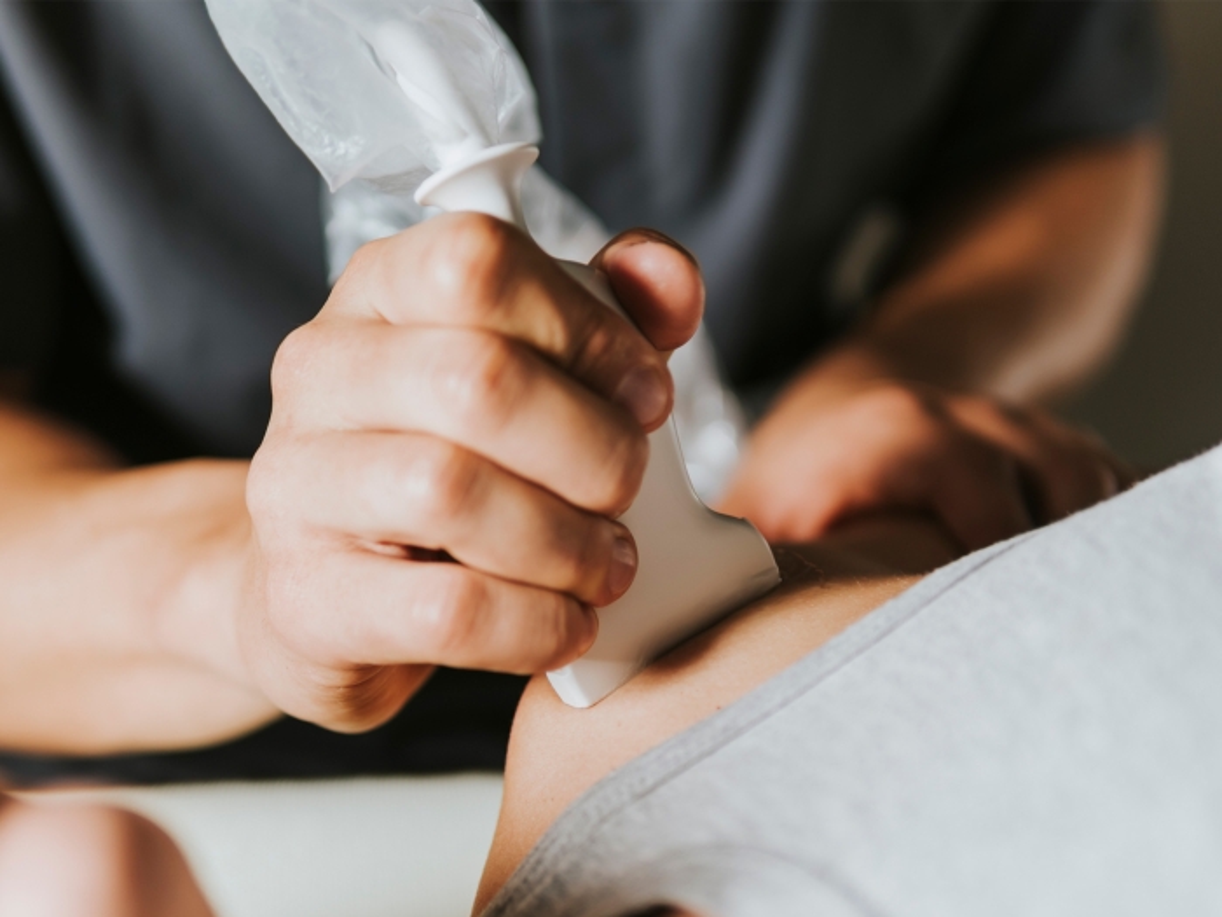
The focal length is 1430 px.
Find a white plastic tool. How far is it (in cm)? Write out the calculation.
Position in the image: (657, 516)
Endpoints: (489, 149), (688, 636)
Span in pixels = √((688 − 489)² + (636 − 149)²) = 526 px
Physical span ≈ 10.0 cm
Distance from the camera = focal length × physical span / span in pixels = 1430 × 10.0 / 526 = 27.2 cm
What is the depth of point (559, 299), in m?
0.239
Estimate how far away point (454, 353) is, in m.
0.236
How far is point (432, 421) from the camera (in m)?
0.240
